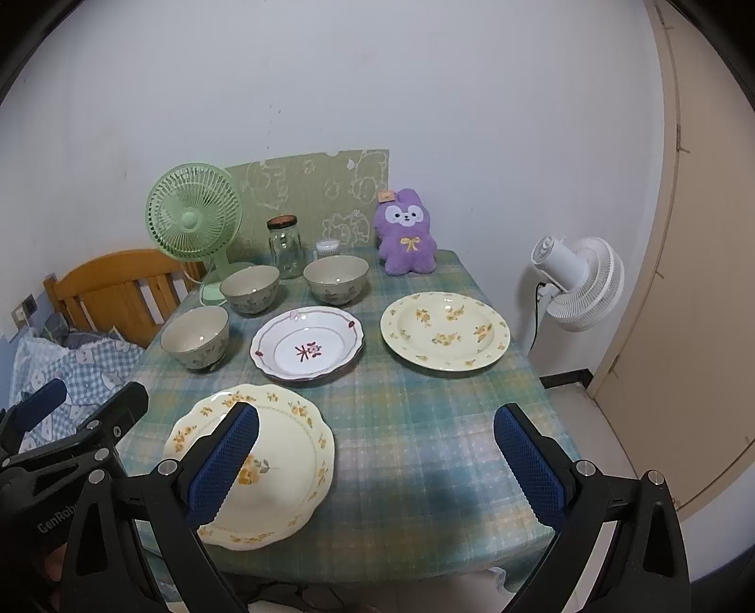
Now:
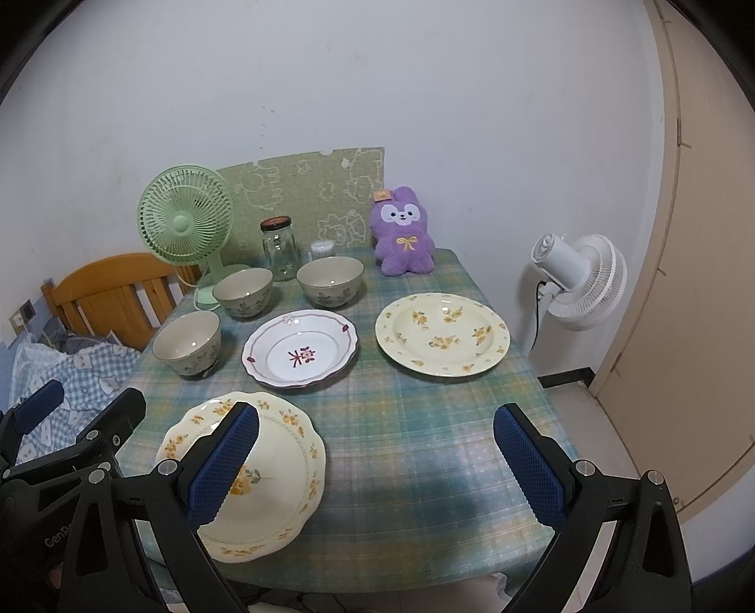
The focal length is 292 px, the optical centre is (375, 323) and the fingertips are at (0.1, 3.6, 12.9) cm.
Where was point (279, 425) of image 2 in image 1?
[288, 416]
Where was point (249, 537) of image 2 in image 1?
[258, 526]
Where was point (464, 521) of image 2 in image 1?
[466, 509]
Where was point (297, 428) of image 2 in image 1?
[305, 419]
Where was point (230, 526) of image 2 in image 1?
[238, 515]
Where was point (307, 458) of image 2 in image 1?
[316, 448]
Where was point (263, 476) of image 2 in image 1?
[271, 466]
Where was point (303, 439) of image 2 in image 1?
[311, 430]
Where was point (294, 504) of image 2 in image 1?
[302, 492]
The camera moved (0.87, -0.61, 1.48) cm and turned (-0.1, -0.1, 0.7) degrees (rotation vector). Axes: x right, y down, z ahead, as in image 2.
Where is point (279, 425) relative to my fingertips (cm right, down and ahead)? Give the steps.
Same point in image 1: (288, 416)
Lens distortion: too large to triangulate
Depth by eye ≈ 31.8 cm
Right of the camera ≈ -11.3 cm
Down from the camera ≈ 12.1 cm
Offset = (right, down, depth) - fingertips = (-11.3, 12.1, 31.8) - (0.1, 3.6, 12.9) = (-11.4, 8.5, 18.9) cm
Between the fingers? no
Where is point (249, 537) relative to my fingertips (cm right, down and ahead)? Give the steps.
Same point in image 1: (258, 526)
Lens distortion: too large to triangulate
Depth by eye ≈ 20.5 cm
Right of the camera ≈ -12.1 cm
Down from the camera ≈ 20.7 cm
Offset = (right, down, depth) - fingertips = (-12.1, 20.7, 20.5) - (0.1, 3.6, 12.9) = (-12.2, 17.1, 7.6) cm
Between the fingers? no
